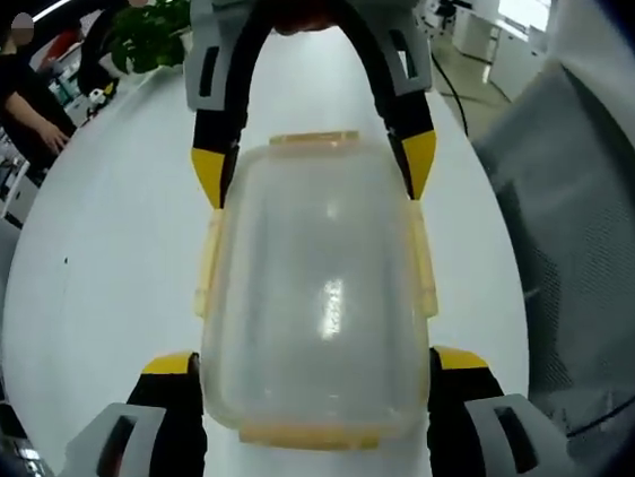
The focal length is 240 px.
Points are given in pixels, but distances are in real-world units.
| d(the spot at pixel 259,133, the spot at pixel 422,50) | 22.8 cm. |
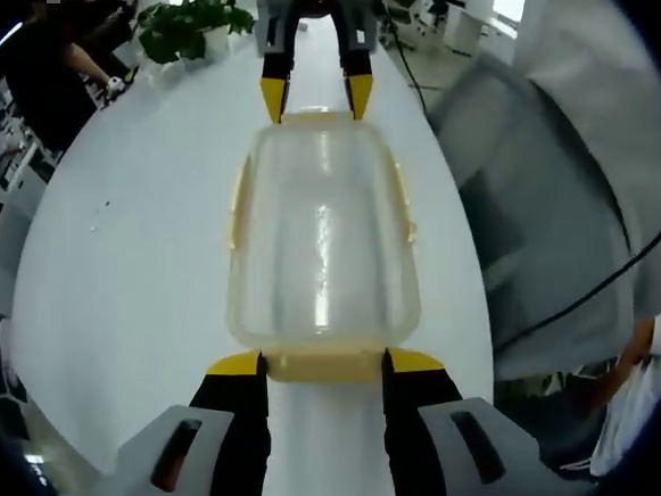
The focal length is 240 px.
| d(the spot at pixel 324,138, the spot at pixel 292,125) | 3.0 cm. |
